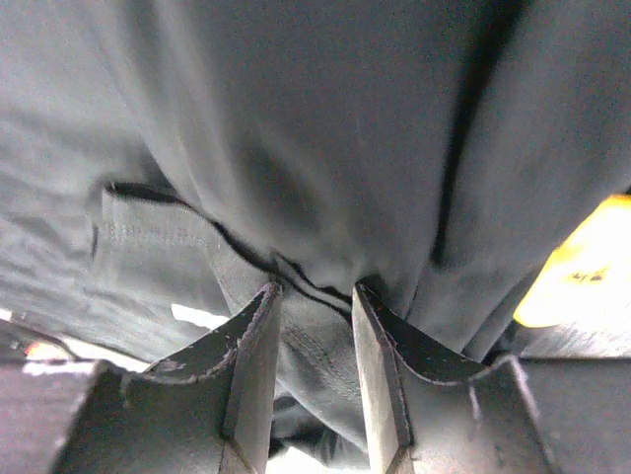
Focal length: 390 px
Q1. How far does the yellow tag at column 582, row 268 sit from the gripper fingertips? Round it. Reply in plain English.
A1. Straight-line range from the fingertips to the yellow tag at column 582, row 268: 9cm.

